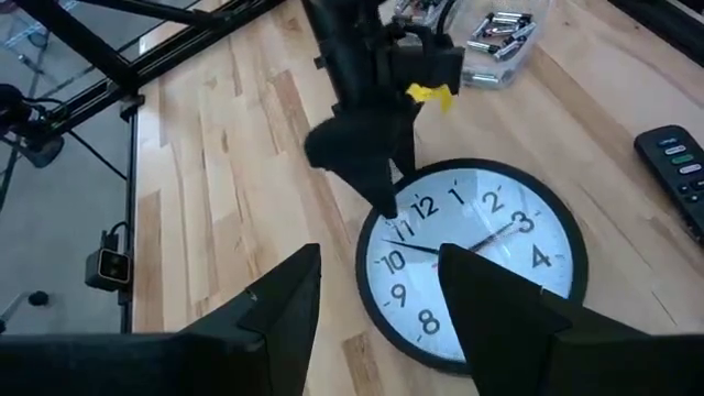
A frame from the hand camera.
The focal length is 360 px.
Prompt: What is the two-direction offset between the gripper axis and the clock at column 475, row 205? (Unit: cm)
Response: right 10.5 centimetres / down 6.5 centimetres

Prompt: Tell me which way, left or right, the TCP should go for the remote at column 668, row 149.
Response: right

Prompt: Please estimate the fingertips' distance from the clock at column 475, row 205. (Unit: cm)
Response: around 24.1 centimetres

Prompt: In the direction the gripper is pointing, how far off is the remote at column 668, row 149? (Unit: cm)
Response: around 22.0 centimetres

